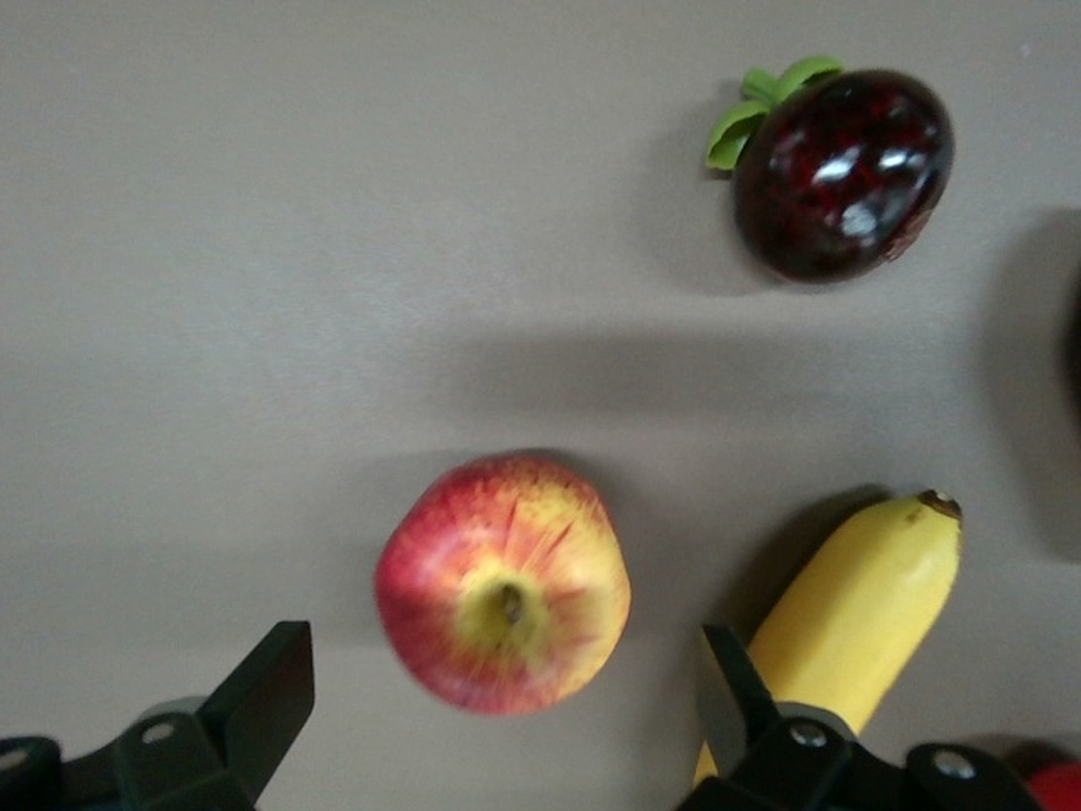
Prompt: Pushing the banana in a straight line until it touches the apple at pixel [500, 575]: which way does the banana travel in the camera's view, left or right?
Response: left

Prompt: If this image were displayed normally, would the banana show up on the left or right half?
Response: right

